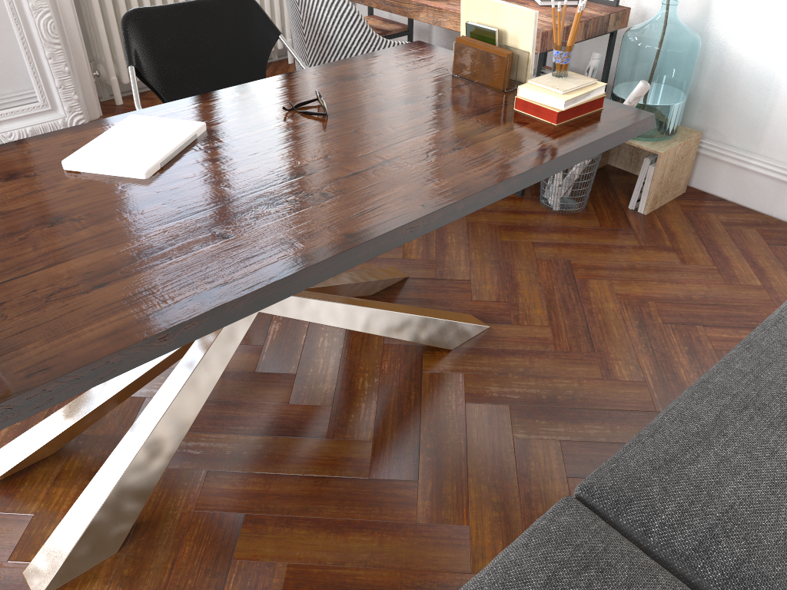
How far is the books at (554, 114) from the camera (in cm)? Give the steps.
Edge pixels: (514, 108), (602, 107)
Real span: about 25.7 cm
Span in the image = sqrt((602 - 514)^2 + (108 - 107)^2) = 88 px
Focal length: about 680 px
Depth = focal length * real span / span in the image = 680 * 25.7 / 88 = 198.6 cm
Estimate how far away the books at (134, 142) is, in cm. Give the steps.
Edge pixels: (62, 167), (206, 125)
Real span: about 38.4 cm
Span in the image = sqrt((206 - 62)^2 + (167 - 125)^2) = 150 px
Depth = focal length * real span / span in the image = 680 * 38.4 / 150 = 174.1 cm
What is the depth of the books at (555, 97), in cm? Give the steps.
Edge pixels: (517, 92), (604, 92)
Real span: about 25.4 cm
Span in the image = 604 - 517 = 87 px
Depth = focal length * real span / span in the image = 680 * 25.4 / 87 = 198.5 cm
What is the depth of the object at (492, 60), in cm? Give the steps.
Edge pixels: (452, 62), (524, 81)
Real span: about 23.5 cm
Span in the image = sqrt((524 - 452)^2 + (81 - 62)^2) = 74 px
Depth = focal length * real span / span in the image = 680 * 23.5 / 74 = 215.9 cm
